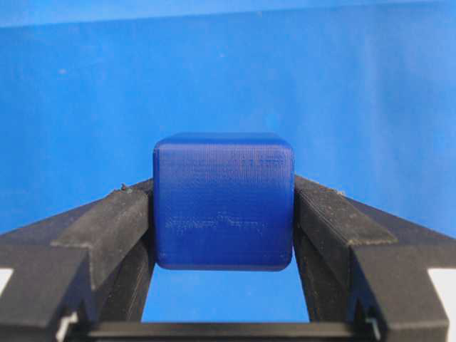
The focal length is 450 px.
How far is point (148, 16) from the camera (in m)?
0.373
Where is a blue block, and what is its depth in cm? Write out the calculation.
Position in the image: (224, 185)
Opposite edges: (154, 201), (293, 201)
Size in pixels = 293 - 154 = 139 px
Actual size ~ 4.1 cm
Distance from the camera = focal length * actual size / size in pixels = 450 * 4.1 / 139 = 13.3 cm
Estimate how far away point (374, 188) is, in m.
0.382
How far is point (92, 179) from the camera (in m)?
0.385
